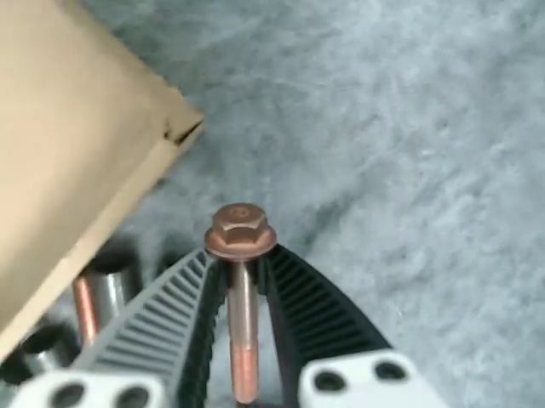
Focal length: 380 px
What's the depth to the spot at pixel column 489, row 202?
About 13.8 cm.
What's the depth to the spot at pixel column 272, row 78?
About 12.4 cm.
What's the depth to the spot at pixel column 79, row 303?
About 15.5 cm.
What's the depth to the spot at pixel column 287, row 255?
About 11.5 cm.
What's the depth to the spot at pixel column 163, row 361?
About 7.9 cm.
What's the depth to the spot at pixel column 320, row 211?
About 14.2 cm.
